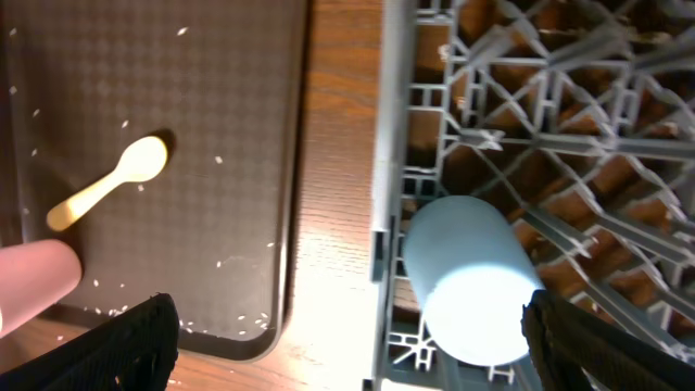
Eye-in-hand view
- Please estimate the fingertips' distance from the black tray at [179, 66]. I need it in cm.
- roughly 28 cm
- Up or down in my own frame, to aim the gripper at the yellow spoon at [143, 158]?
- down
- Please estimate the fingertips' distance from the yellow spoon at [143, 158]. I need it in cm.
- roughly 29 cm
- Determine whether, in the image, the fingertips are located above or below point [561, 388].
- above
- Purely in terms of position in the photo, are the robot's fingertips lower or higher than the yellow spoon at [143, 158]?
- lower
